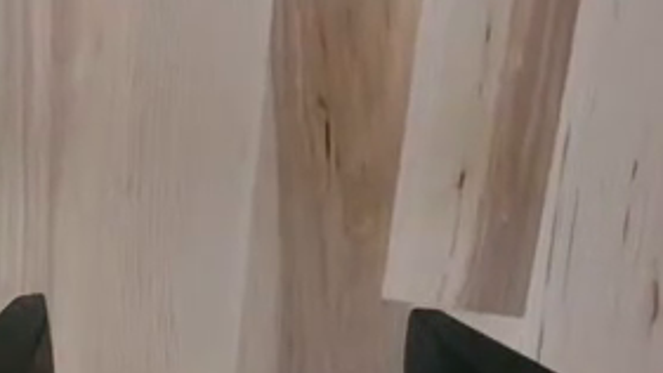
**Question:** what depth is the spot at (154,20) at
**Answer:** 23.2 centimeters

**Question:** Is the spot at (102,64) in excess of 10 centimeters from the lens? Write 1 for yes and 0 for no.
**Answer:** 1

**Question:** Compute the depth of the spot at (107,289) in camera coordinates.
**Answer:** 24.5 centimeters

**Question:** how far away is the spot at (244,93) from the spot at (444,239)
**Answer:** 7.6 centimeters

